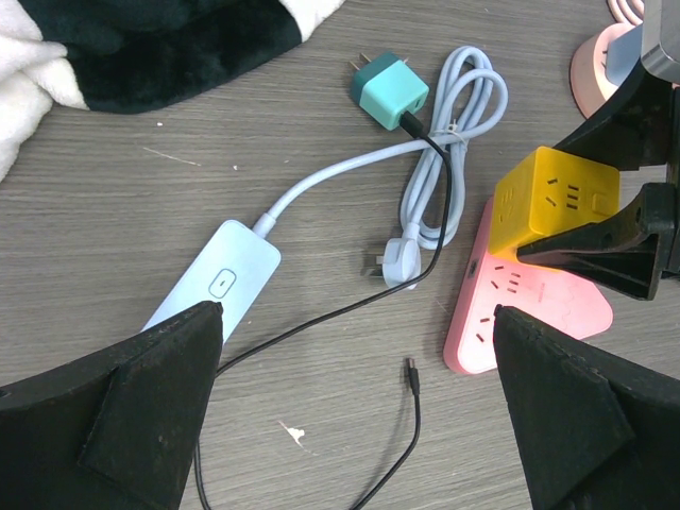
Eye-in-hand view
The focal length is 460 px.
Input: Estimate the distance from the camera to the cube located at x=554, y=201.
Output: 270 millimetres
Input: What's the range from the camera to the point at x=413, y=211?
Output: 341 millimetres
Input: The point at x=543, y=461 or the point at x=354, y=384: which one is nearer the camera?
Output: the point at x=543, y=461
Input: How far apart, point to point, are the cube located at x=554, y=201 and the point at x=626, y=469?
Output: 226 millimetres
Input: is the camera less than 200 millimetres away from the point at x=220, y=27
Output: no
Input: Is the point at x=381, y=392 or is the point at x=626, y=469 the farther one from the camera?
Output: the point at x=381, y=392
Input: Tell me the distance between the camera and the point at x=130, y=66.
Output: 289 millimetres
